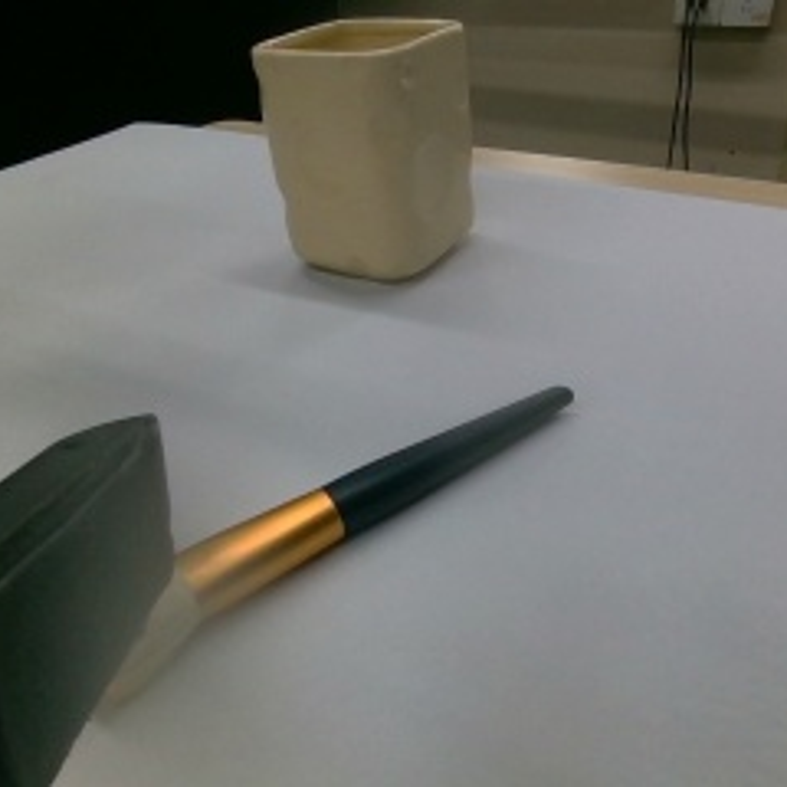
In a horizontally flipped print of this photo, which half, left or right, should you tell a friend to check for the gold ferrule?
A. right
B. left
A
If the hand sits mid-frame, which side of it, right or left, has less room to spare because of the gold ferrule?
A. left
B. right
A
Under the convention that brightness falls off with distance from the lens in a depth image, which object shows up more brightly, the gold ferrule or the cup?
A. the cup
B. the gold ferrule
B
Does the cup fail to be farther from the lens than the gold ferrule?
A. yes
B. no
B
